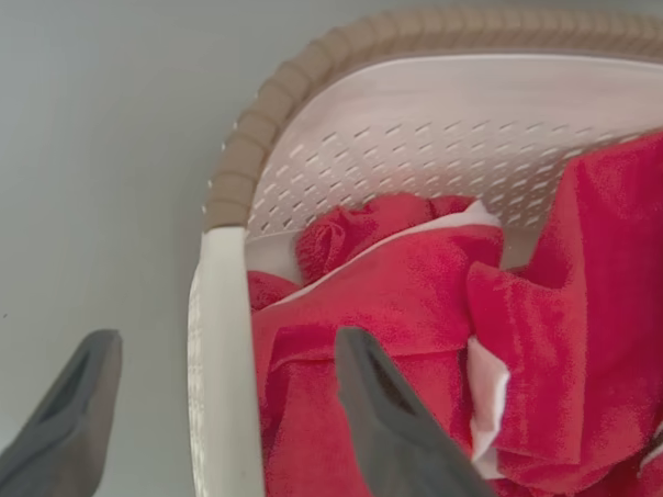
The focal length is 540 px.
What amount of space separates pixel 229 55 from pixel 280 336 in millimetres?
155

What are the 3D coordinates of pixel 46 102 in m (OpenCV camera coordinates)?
(-0.131, -0.068, 0.227)

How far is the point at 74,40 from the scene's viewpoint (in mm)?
233

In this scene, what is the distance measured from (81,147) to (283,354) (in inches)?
5.68

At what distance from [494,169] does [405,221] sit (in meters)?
0.038

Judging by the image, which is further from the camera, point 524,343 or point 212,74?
point 212,74

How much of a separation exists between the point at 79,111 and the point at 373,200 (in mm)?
141

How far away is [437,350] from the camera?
18.7cm

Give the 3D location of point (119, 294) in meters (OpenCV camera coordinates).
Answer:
(-0.097, 0.021, 0.229)

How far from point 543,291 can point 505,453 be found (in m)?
0.064

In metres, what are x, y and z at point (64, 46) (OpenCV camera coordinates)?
(-0.124, -0.095, 0.231)

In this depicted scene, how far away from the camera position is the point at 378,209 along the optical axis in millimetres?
216

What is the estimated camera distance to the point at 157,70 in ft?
0.808

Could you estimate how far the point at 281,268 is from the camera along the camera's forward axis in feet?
0.738

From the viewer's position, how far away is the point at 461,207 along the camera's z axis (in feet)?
0.729

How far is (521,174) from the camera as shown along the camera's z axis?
0.222 metres

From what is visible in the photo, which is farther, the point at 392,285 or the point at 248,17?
the point at 248,17

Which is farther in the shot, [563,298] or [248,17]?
[248,17]

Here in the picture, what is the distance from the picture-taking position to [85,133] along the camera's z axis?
233 mm

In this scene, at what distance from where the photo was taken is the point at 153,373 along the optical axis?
0.223 metres

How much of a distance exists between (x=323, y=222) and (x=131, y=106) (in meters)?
0.110
